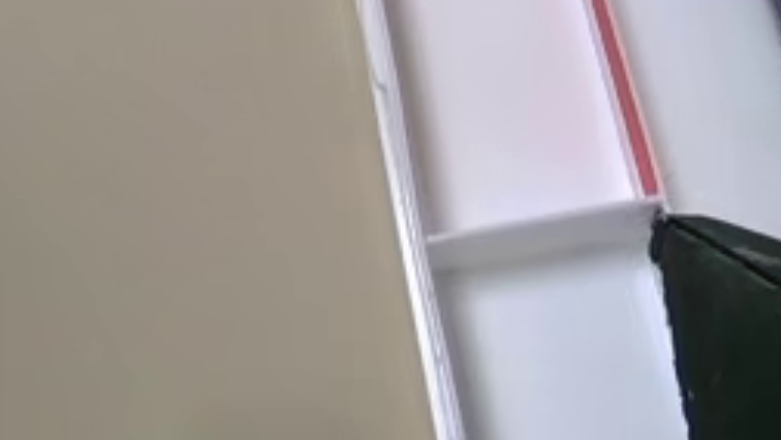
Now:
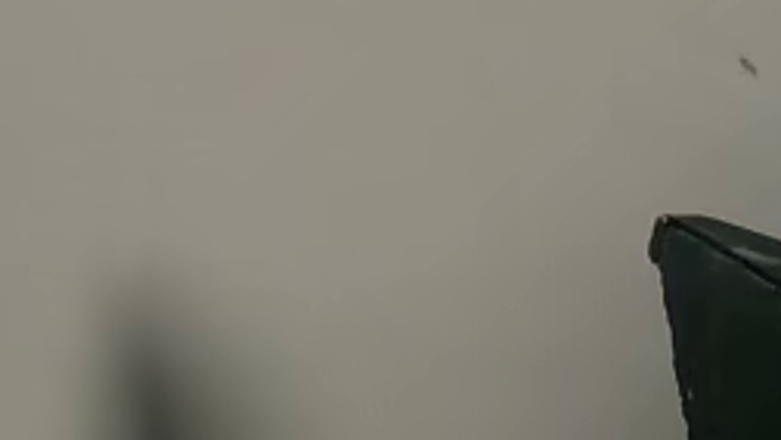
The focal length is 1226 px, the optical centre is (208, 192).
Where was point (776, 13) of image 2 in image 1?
out of view
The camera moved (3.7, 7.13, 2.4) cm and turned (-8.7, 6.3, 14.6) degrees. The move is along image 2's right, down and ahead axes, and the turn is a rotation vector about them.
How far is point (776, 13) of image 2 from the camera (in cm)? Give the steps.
Same point in image 1: out of view, so can't triangulate
Depth ≈ 14.7 cm
